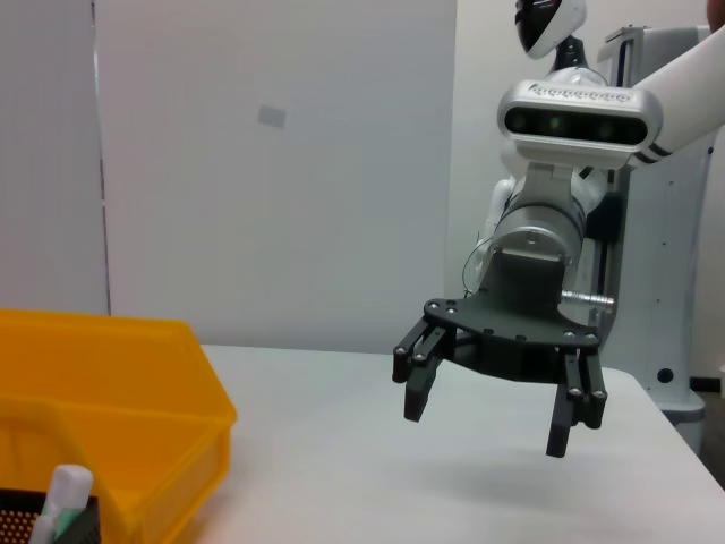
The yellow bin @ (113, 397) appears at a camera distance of 463 mm.
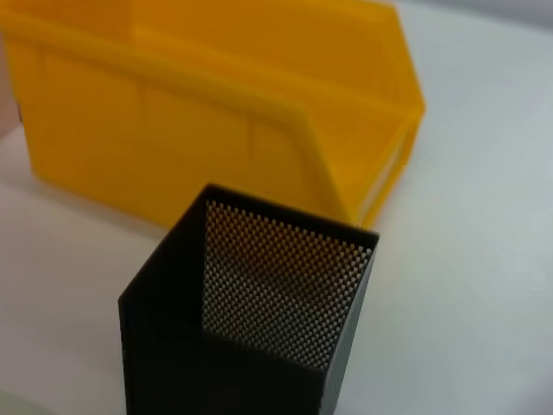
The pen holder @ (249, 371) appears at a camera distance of 228 mm.
